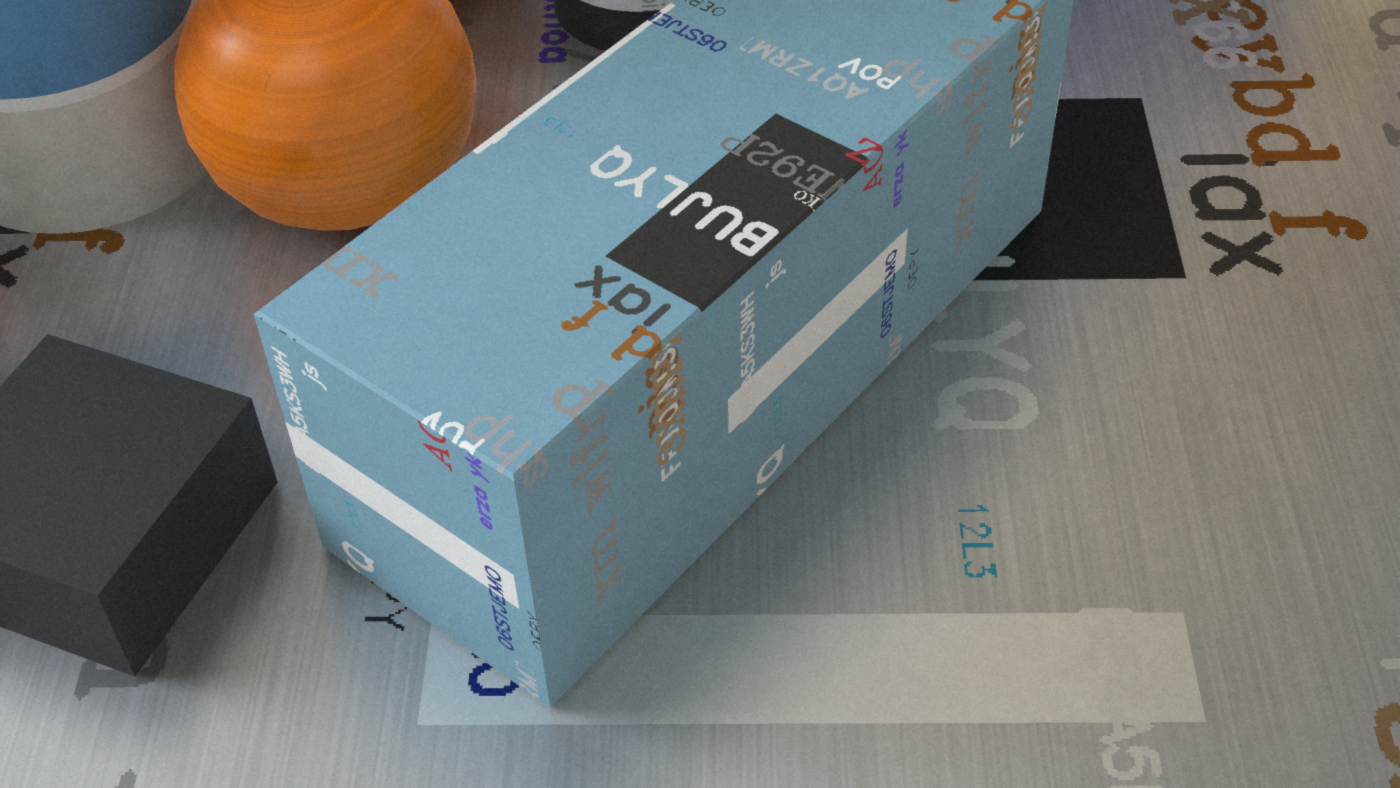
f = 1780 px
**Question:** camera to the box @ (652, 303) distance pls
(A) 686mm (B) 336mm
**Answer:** B

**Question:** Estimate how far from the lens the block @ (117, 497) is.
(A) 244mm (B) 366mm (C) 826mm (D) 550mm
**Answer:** B

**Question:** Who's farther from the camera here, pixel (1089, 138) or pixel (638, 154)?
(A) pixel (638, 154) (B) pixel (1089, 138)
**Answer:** B

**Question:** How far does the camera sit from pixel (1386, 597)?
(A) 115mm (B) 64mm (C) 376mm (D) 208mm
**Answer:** C

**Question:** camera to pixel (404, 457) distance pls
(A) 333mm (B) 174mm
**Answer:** A

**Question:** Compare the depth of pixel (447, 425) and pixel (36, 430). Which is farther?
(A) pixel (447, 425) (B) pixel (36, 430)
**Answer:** B

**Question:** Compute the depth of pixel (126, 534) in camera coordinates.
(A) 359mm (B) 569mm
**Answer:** A

